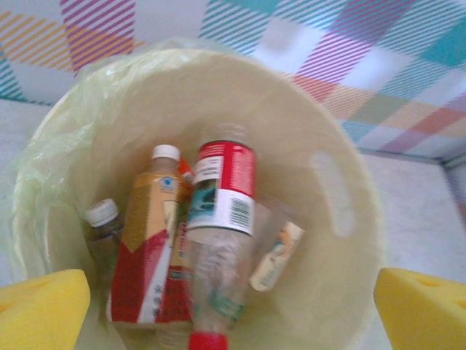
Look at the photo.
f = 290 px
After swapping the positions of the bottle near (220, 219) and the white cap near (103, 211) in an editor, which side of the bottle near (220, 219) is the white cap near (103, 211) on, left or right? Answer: right
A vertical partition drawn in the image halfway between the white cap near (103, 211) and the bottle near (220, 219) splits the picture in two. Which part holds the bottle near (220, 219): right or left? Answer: right
